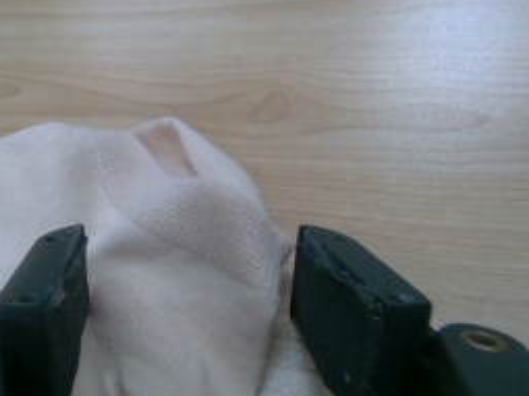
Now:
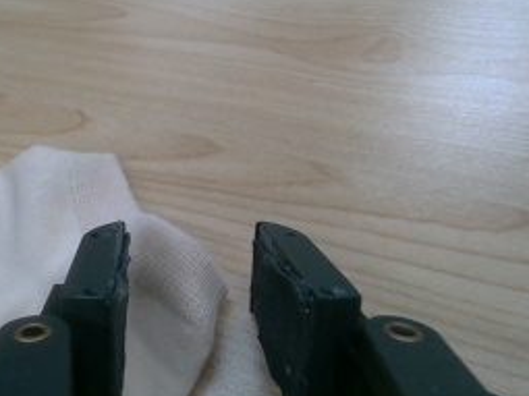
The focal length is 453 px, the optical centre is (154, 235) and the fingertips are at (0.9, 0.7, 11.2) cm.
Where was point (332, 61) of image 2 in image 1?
[221, 126]
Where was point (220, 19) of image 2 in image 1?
[110, 87]
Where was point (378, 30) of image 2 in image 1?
[265, 83]
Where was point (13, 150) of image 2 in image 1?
out of view
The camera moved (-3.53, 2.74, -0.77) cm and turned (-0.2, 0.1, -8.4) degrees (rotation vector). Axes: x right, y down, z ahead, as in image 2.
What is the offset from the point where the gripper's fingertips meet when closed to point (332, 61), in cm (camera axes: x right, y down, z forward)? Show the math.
Match in image 1: (221, 126)
Lens distortion: small
Corrected for the turn = (221, 126) rotated by (0.2, -0.1, 8.4) degrees = (236, 135)
Shift in x = 236 - 332 = -96 px
Pixels from centre = 236 - 154 = 82 px
Depth = (focal length * move right - pixels from centre * move ahead) / shift = (453 * (-3.53) - 82 * (-0.77)) / (-96) = (-1599.09 - (-63.14)) / (-96) = -1535.95 / (-96) = 16.0 cm
Right of the camera = (x - centre x) * depth / focal length = (332 - 154) * 16.0 / 453 = 6.3 cm
Down from the camera = (y - centre y) * depth / focal length = (61 - 235) * 16.0 / 453 = -6.1 cm
From the fingertips = (right, down, depth) - fingertips = (6.3, -6.1, 16.0) - (0.9, 0.7, 11.2) = (5.4, -6.8, 4.8) cm
Is that point where the fingertips would close? no
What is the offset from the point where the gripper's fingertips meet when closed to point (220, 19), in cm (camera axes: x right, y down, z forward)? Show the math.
Match in image 1: (110, 87)
Lens distortion: small
Corrected for the turn = (110, 87) rotated by (0.2, -0.1, 8.4) degrees = (131, 80)
Shift in x = 131 - 220 = -89 px
Pixels from centre = 131 - 154 = -23 px
Depth = (focal length * move right - pixels from centre * move ahead) / shift = (453 * (-3.53) - (-23) * (-0.77)) / (-89) = (-1599.09 - 17.71) / (-89) = -1616.8 / (-89) = 18.2 cm
Right of the camera = (x - centre x) * depth / focal length = (220 - 154) * 18.2 / 453 = 2.7 cm
Down from the camera = (y - centre y) * depth / focal length = (19 - 235) * 18.2 / 453 = -8.7 cm
From the fingertips = (right, down, depth) - fingertips = (2.7, -8.7, 18.2) - (0.9, 0.7, 11.2) = (1.8, -9.4, 7.0) cm
Is that point where the fingertips would close? no
